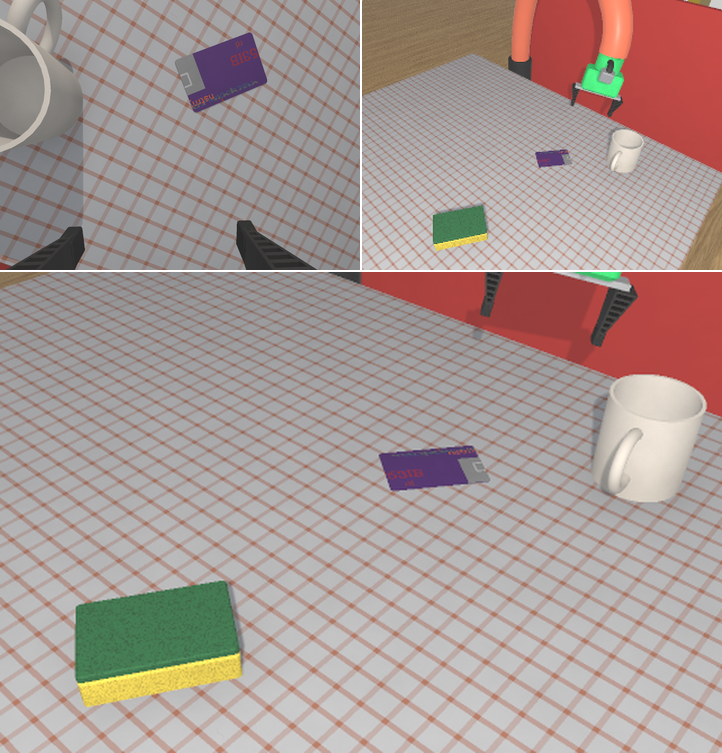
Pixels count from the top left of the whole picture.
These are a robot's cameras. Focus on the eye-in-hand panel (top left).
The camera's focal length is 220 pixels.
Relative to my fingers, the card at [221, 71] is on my right.
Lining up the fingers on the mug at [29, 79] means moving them 4.4 in to the left and 3.7 in up.
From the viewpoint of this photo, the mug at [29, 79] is 7.2 in away.
